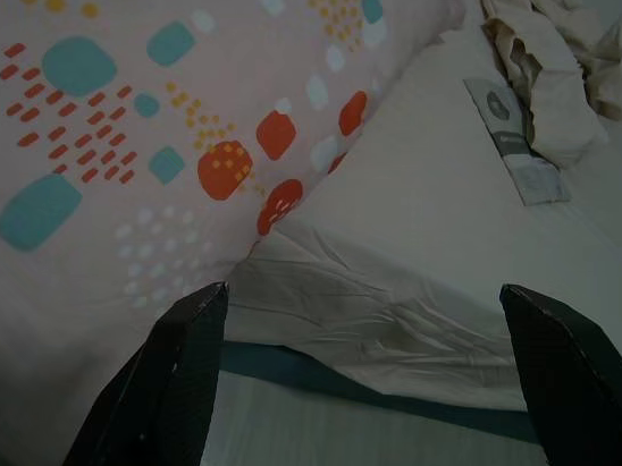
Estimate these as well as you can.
- Give me the direct distance from the point at column 98, row 314 to the point at column 440, row 93. In metres, please. Answer in a sentence.
- Measured in 3D, the distance from the point at column 98, row 314 to the point at column 440, row 93 is 0.543 metres.
- i need the depth for the point at column 429, row 358
In metres, please. Answer in a sentence.
- The distance from the camera to the point at column 429, row 358 is 0.562 metres.
- what depth is the point at column 275, row 302 at
In metres, please. Answer in a sentence.
- The point at column 275, row 302 appears at a camera distance of 0.500 metres.
- Is it the point at column 440, row 93 or the point at column 98, row 314 that's closer to the camera? Answer in a sentence.
- Measured from the camera, the closer of the point at column 440, row 93 and the point at column 98, row 314 is the point at column 98, row 314.
- Judging from the image, how far is the point at column 381, row 332 from the point at column 470, row 347 in metres? Answer in a sentence.
- The point at column 470, row 347 lies at a distance from the point at column 381, row 332 of about 0.110 metres.
